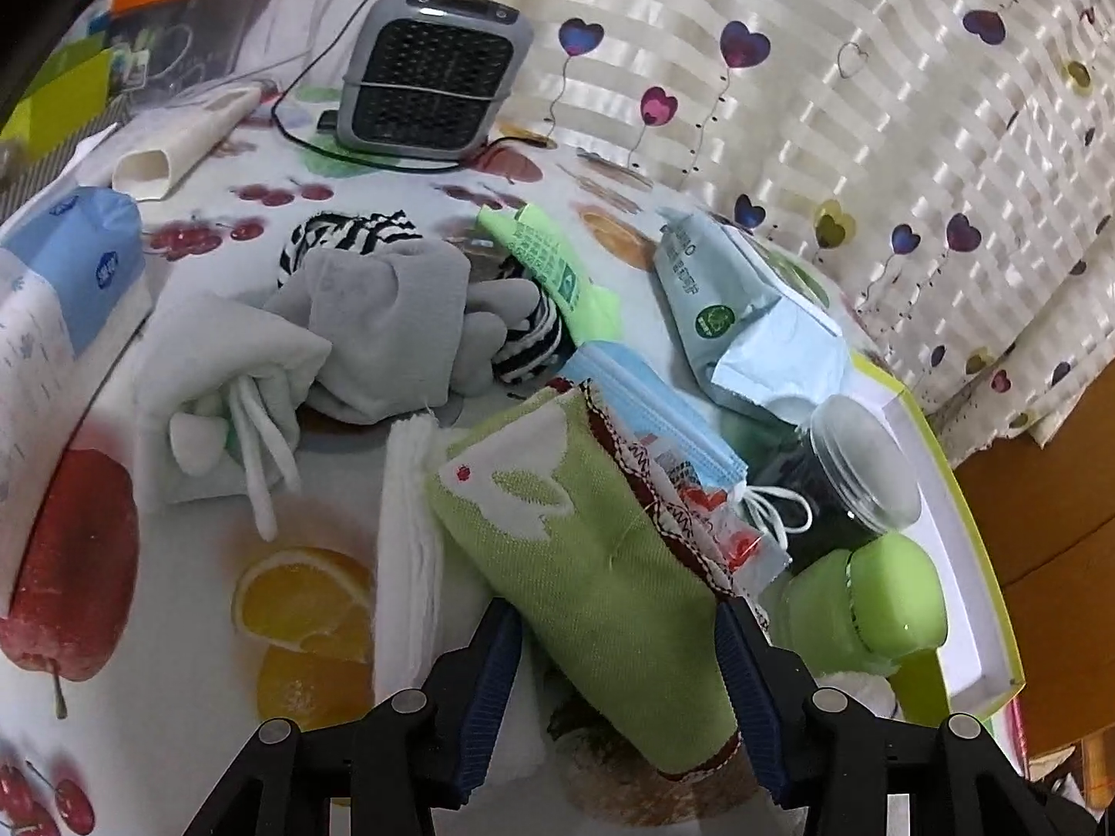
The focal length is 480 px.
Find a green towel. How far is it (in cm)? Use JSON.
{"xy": [532, 493], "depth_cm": 11.2}
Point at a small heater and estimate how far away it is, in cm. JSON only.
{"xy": [421, 110], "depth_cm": 22.7}
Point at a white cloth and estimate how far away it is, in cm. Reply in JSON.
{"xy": [220, 357], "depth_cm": 8.7}
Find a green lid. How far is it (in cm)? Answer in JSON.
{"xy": [896, 587], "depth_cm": 14.4}
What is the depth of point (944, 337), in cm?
68.6
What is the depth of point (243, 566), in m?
0.106
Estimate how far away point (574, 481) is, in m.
0.115
